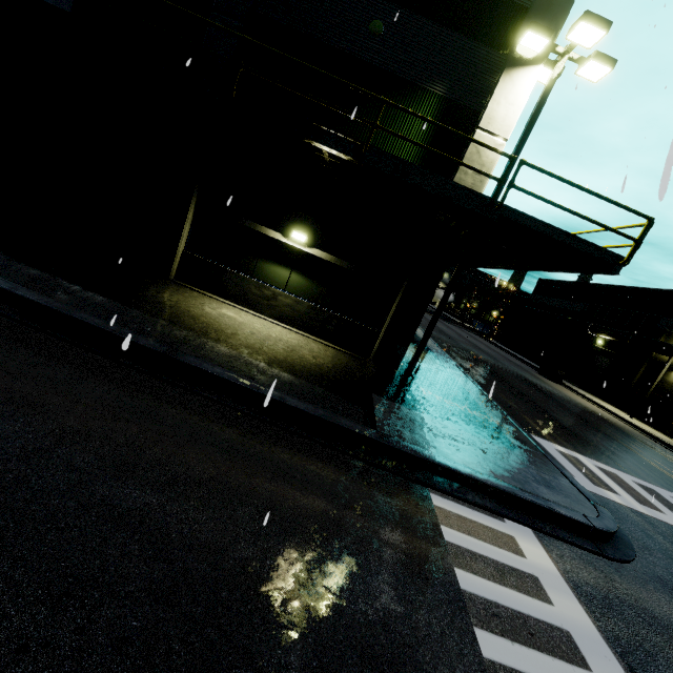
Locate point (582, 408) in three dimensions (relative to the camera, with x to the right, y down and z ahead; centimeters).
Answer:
(1625, 477, 2227)

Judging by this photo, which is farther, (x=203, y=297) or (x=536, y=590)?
(x=203, y=297)

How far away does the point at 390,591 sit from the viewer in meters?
3.53

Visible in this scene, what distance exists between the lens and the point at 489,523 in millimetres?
5441

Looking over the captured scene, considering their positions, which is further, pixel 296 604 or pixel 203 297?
pixel 203 297

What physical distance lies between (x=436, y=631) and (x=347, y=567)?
102 centimetres

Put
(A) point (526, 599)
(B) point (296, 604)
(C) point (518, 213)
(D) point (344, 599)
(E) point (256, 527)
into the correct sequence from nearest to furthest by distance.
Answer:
(B) point (296, 604), (D) point (344, 599), (E) point (256, 527), (A) point (526, 599), (C) point (518, 213)

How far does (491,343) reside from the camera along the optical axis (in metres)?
46.9

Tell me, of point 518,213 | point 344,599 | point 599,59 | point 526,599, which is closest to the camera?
point 344,599

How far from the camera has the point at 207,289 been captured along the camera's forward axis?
1114 cm

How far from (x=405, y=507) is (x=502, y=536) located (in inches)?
66.6

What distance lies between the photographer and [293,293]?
1116cm

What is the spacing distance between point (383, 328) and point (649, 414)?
94.5 ft

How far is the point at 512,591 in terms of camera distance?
4.23 m

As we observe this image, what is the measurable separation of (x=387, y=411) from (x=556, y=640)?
4274 millimetres

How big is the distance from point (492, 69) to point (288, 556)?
487 inches

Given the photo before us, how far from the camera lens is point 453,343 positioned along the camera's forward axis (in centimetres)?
2831

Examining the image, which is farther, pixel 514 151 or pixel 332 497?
pixel 514 151

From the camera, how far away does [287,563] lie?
11.0ft

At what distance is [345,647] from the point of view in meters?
2.85

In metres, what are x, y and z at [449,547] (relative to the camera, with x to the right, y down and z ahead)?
(1.52, 2.84, 4.53)

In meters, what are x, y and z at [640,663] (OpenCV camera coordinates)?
(3.59, 3.85, 3.97)

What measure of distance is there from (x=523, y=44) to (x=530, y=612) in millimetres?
12499
